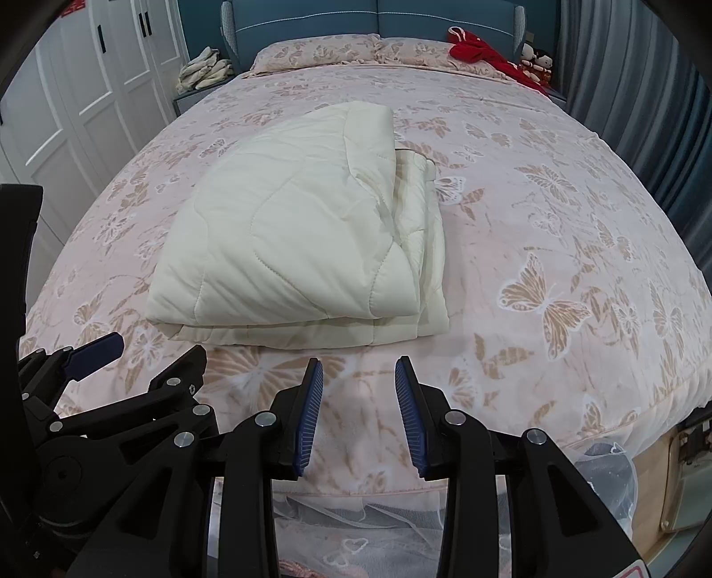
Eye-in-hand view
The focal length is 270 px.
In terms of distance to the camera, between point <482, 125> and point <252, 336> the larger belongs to point <482, 125>.
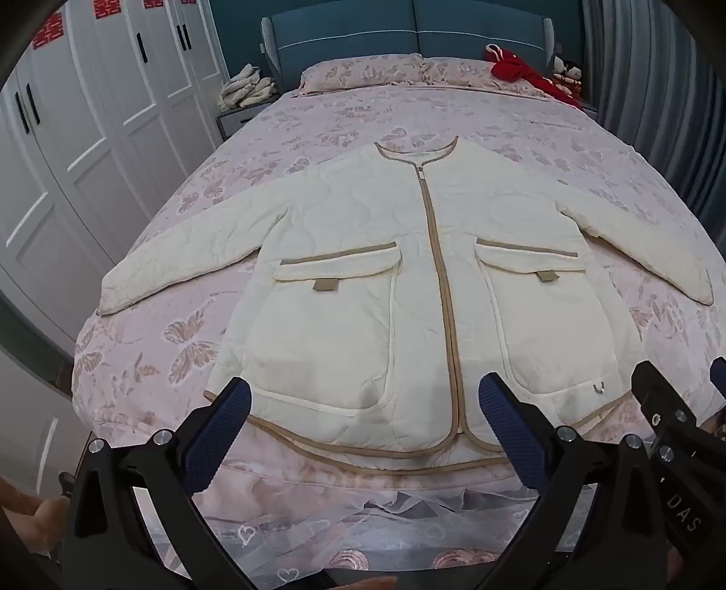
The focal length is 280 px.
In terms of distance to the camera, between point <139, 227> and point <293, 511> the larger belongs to point <139, 227>.
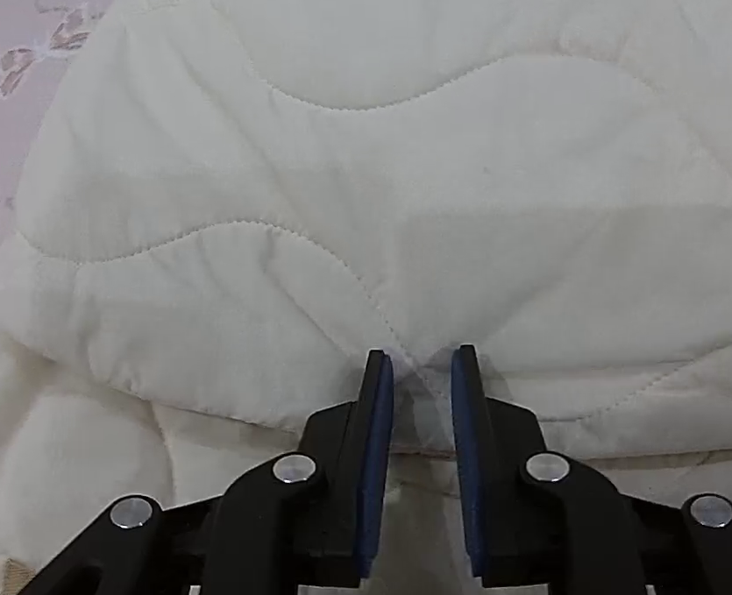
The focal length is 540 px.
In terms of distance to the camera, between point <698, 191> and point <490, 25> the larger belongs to point <490, 25>.
